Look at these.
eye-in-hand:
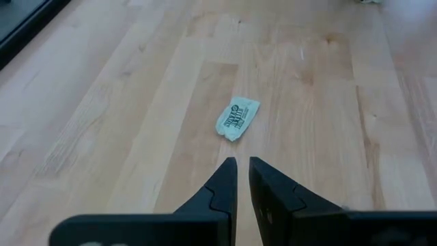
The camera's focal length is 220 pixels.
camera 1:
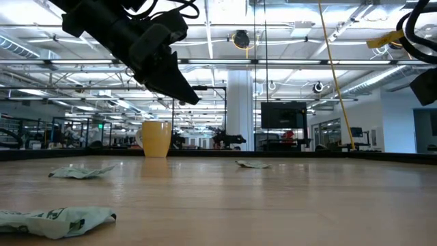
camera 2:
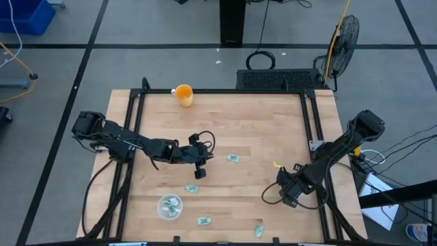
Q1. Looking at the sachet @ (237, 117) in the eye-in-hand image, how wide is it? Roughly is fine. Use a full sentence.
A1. The width across the sachet @ (237, 117) in the eye-in-hand image works out to 3 centimetres.

